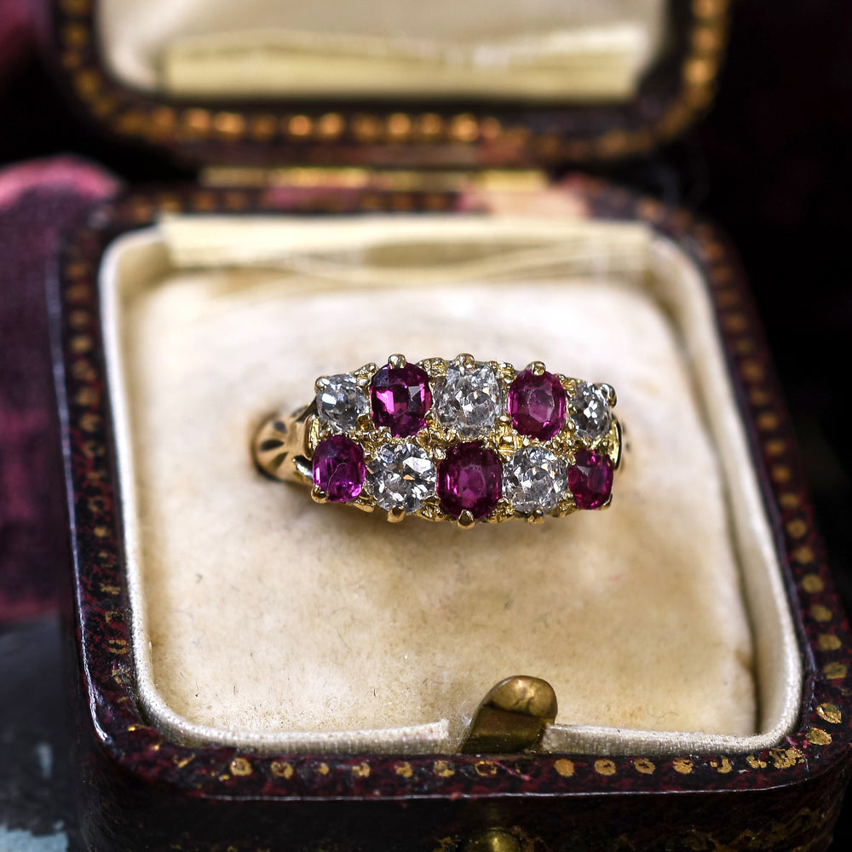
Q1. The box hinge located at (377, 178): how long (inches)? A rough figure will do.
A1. 1 inch

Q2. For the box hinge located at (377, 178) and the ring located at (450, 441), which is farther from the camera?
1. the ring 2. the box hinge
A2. 2. the box hinge

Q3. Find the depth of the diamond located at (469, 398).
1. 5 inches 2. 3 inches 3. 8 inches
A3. 2. 3 inches

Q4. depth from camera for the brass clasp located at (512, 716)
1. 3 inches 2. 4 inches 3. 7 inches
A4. 1. 3 inches

